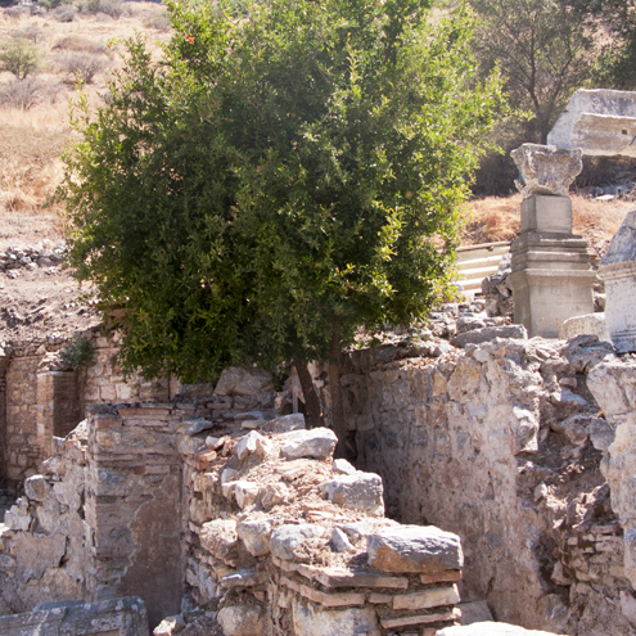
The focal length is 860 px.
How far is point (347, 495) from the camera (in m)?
4.93
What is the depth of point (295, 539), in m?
4.32
